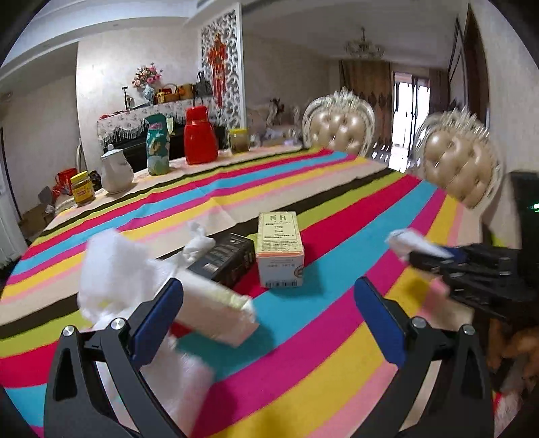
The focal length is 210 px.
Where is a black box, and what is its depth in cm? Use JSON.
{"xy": [224, 257], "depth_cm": 23.5}
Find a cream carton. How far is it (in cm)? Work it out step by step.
Location: (280, 249)
Edge pixels: (255, 251), (303, 247)
Size in the image = √((303 - 255)² + (251 - 247)²) = 48 px
Actual size ≈ 5.2 cm
Distance from the camera = focal length × actual size / size in the image = 210 × 5.2 / 48 = 22.8 cm
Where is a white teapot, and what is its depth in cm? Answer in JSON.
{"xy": [116, 171], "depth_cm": 53.2}
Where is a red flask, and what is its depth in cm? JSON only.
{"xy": [200, 140], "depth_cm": 74.6}
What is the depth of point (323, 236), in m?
0.332
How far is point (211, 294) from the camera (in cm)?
15.2
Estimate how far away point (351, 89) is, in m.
4.465
